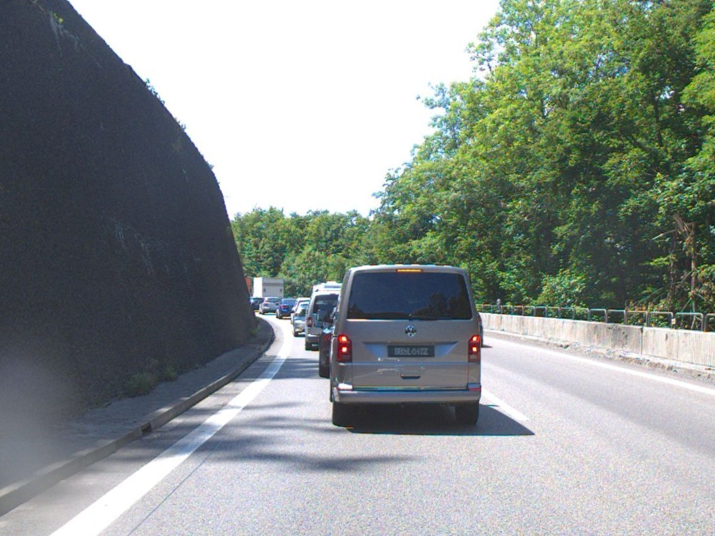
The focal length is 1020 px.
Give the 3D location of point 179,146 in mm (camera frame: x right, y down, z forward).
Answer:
(-5098, -3312, 29635)

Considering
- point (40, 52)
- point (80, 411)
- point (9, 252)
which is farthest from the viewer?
point (40, 52)

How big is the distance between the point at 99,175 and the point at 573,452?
388 inches

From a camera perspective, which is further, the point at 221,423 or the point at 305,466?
the point at 221,423

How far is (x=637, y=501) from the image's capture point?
7848 mm

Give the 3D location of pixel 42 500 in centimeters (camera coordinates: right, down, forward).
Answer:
(-235, 166, 768)

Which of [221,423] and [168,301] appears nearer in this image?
[221,423]

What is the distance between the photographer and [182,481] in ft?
27.9

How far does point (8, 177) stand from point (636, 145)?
34.8 m

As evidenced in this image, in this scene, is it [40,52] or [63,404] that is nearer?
[63,404]

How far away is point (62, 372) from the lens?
40.2 feet

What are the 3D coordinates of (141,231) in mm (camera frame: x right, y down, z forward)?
(-4094, -662, 19522)

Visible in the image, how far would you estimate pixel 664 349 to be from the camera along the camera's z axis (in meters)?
25.1

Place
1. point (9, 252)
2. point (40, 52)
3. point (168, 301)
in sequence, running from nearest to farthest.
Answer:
point (9, 252), point (40, 52), point (168, 301)

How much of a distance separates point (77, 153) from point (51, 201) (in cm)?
235

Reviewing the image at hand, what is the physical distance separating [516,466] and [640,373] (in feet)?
42.7

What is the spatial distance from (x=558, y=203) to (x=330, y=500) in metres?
49.4

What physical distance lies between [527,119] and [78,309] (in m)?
41.5

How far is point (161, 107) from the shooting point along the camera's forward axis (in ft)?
93.1

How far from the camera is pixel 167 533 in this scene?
6.58 metres

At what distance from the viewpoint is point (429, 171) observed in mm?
70362

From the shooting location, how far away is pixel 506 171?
225 feet

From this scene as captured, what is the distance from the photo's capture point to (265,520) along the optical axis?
701 cm
